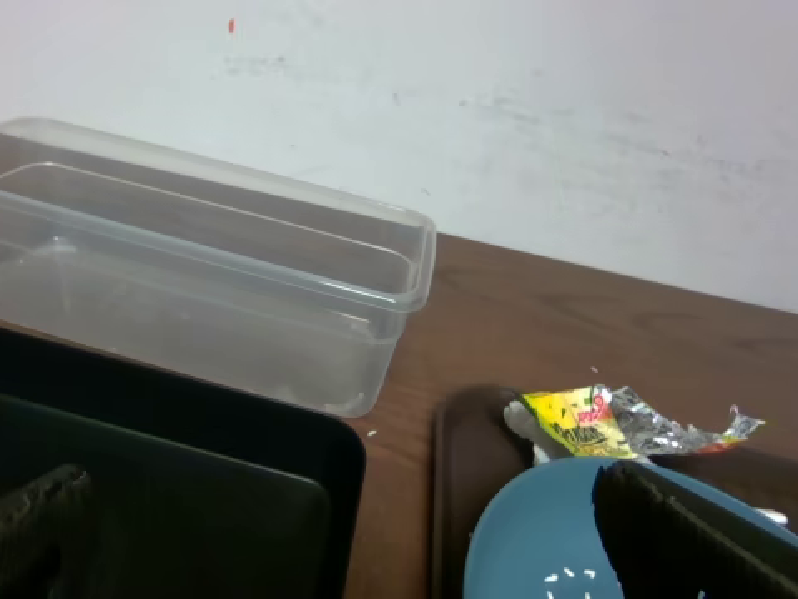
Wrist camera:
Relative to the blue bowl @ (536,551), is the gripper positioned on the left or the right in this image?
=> left
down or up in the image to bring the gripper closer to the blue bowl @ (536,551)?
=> down
